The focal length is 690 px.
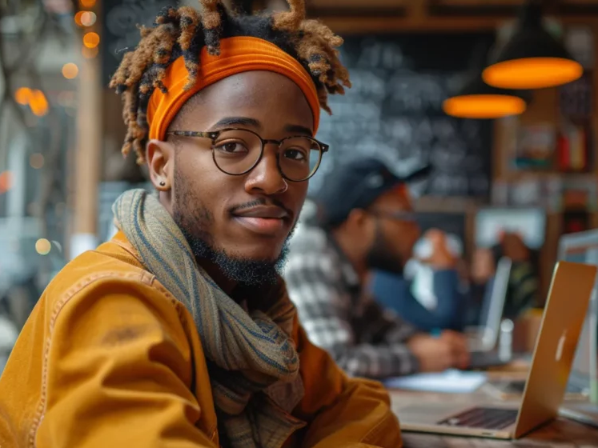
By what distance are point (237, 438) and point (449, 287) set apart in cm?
342

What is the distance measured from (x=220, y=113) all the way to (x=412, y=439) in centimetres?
81

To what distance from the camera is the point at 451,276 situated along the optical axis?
4.53 meters

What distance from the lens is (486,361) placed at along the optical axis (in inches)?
105

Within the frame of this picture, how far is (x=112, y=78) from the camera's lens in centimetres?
137

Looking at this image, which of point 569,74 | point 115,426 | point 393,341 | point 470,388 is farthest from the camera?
point 569,74

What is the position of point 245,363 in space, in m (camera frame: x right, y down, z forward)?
(-0.09, 0.22, 1.10)

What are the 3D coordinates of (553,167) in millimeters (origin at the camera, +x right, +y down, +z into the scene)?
(2156, -478, 5880)

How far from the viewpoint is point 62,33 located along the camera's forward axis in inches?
151

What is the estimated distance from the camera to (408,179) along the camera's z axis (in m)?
3.08

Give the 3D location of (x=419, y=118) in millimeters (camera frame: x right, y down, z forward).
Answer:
(1031, -904, 5945)

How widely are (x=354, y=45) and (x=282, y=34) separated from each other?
15.9 ft

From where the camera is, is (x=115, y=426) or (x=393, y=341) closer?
(x=115, y=426)

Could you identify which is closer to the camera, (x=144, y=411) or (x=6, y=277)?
(x=144, y=411)

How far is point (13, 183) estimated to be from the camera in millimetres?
5080

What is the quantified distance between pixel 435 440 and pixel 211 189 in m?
0.73

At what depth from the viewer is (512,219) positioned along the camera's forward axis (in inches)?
222

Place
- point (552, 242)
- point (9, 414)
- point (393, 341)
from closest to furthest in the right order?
point (9, 414)
point (393, 341)
point (552, 242)

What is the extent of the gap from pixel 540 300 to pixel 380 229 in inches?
123

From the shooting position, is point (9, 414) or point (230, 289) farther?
point (230, 289)

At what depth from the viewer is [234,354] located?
3.53 feet

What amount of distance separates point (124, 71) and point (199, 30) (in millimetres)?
211

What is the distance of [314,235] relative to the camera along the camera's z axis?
2.81m
